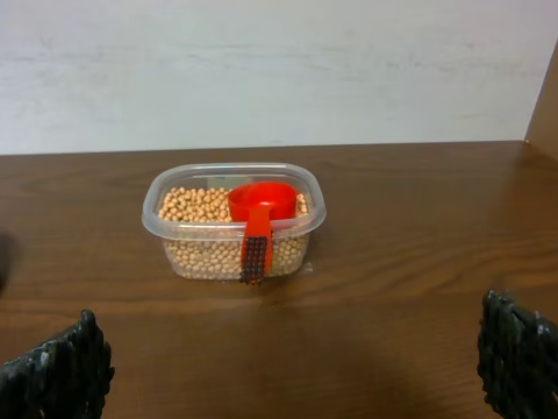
the red scoop at pixel (259, 215) observed depth: 31 centimeters
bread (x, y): Not in view
